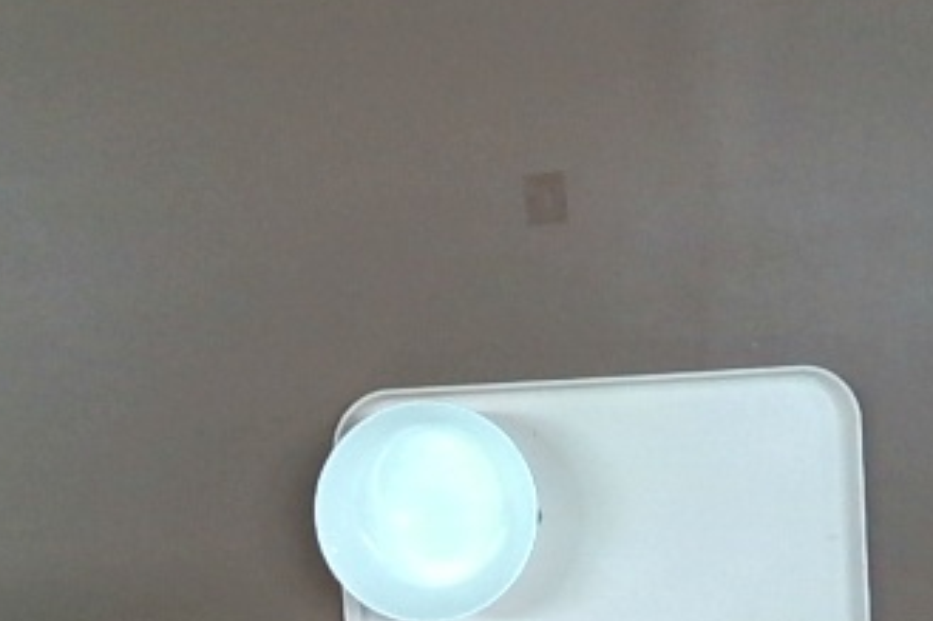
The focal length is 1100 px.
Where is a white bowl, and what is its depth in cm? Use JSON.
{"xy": [426, 491], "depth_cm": 62.1}
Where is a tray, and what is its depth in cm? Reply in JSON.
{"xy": [684, 611], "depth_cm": 64.5}
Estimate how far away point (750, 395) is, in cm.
64.1
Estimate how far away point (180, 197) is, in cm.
63.2
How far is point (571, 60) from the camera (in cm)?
63.3
